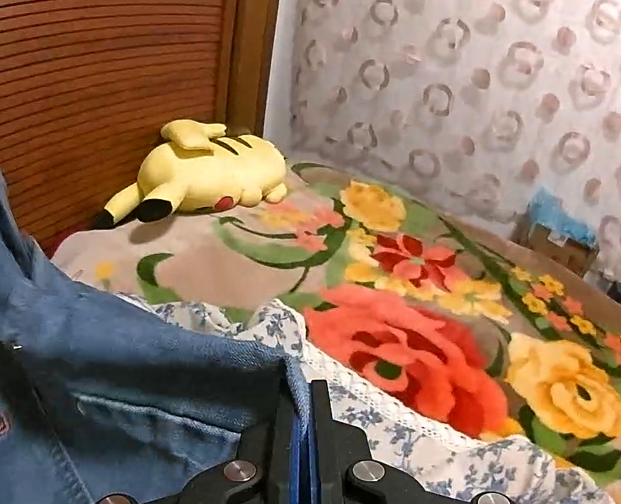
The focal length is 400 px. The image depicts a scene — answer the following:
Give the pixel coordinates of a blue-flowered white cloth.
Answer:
(468, 465)

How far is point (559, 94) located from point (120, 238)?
4.762 ft

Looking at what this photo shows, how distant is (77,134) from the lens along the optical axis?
679mm

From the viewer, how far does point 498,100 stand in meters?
1.387

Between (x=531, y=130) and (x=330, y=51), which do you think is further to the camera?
(x=330, y=51)

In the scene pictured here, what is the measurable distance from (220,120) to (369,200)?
41.8 centimetres

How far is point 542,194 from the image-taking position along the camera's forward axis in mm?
1373

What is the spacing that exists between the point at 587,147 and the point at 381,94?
883 millimetres

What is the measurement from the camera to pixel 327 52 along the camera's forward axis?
1775 millimetres

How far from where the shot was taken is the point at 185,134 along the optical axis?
29.37 inches

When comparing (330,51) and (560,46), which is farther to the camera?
(330,51)

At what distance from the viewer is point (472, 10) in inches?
51.22

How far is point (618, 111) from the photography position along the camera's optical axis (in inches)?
42.98

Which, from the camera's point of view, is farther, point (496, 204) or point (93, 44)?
point (496, 204)

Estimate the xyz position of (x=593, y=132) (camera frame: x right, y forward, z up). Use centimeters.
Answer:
(100.5, 119.2, 45.4)

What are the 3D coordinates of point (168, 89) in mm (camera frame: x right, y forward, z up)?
(-305, 823, 361)

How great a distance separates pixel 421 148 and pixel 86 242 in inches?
55.57

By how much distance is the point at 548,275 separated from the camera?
2.629ft
